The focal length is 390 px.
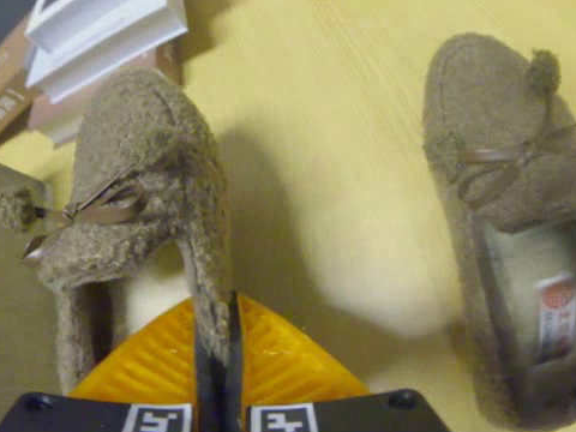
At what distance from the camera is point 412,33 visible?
0.879ft

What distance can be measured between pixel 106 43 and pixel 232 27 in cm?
12.7

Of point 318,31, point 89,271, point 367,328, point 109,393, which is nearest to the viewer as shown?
point 109,393

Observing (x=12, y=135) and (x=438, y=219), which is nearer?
(x=438, y=219)

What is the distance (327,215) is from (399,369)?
0.12 m

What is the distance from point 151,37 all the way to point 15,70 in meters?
0.19

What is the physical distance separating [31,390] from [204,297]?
200mm

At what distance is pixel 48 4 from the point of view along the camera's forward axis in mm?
285

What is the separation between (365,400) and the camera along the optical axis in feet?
0.26

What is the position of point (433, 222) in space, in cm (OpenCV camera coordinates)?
(8.6, 0.7, 22.1)

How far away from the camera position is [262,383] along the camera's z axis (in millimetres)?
100

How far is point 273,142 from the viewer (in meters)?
0.28

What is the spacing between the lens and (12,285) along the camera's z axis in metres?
0.24

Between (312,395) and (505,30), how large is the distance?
11.89 inches

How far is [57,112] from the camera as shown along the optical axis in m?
0.33

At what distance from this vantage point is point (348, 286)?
0.731 ft

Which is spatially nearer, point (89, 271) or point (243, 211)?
point (89, 271)

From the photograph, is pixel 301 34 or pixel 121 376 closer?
pixel 121 376

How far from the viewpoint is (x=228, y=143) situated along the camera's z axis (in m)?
0.29

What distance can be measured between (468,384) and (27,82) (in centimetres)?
48.9

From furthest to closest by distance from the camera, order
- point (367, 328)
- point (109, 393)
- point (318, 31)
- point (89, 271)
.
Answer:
1. point (318, 31)
2. point (367, 328)
3. point (89, 271)
4. point (109, 393)

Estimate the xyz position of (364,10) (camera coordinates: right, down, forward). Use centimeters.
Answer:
(7.3, -19.7, 29.2)

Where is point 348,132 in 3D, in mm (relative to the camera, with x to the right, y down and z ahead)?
(42, -63, 260)
